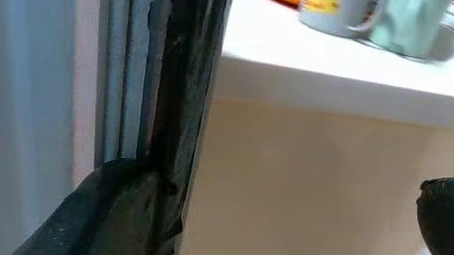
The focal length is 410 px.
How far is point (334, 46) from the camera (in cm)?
40.9
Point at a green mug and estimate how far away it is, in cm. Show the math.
Position in the image: (408, 24)
Endpoints: (384, 8), (439, 26)
Span in the image = √((439 − 384)² + (26 − 8)²) = 58 px
Physical span ≈ 6.2 cm
Depth = focal length × physical span / span in the image = 410 × 6.2 / 58 = 43.8 cm
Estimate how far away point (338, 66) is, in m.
0.36
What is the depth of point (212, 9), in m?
0.08
